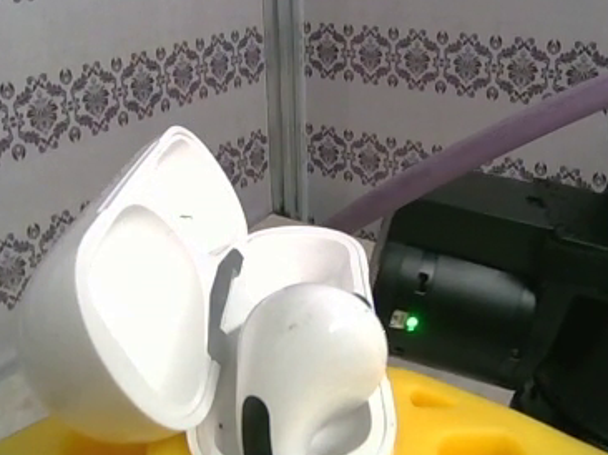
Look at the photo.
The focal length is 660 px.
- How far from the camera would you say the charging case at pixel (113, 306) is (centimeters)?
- I'd say 6.2 cm.
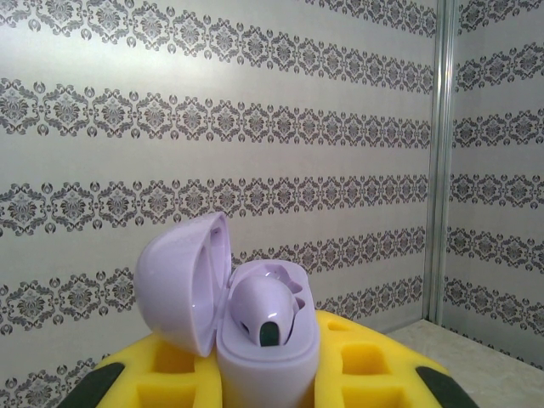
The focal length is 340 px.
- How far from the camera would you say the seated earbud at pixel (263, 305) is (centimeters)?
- I'd say 6.4 cm.
